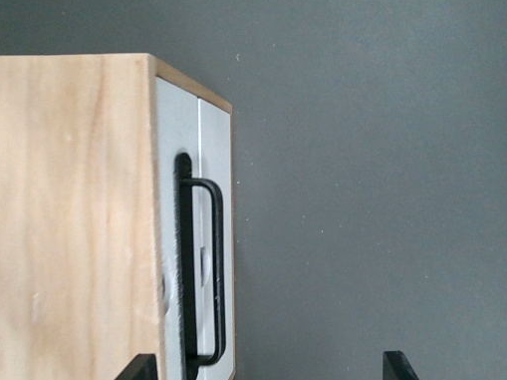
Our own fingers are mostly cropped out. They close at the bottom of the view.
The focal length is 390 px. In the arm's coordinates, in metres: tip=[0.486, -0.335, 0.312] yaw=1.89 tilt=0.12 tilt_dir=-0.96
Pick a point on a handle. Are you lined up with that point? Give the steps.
Handle: pixel (185, 183)
Spot straight below the gripper: (317, 249)
Offset right in the image ≈ -0.097 m
Offset up in the image ≈ 0.084 m
Image right, in the arm's axes = (cos(yaw), sin(yaw)) = (cos(1.89), sin(1.89)) = (-0.314, 0.949)
Image up, in the arm's axes = (-sin(yaw), cos(yaw)) = (-0.949, -0.314)
Move = offset right * image right + offset up * image up = -0.097 * (-0.314, 0.949) + 0.084 * (-0.949, -0.314) = (-0.049, -0.118) m
New position = tip + move = (0.486, -0.335) + (-0.049, -0.118) = (0.437, -0.453) m
Length of the move = sqrt((-0.049)^2 + (-0.118)^2) = 0.128 m
Lined up (within 0.02 m)? 0.128 >= 0.02, so no
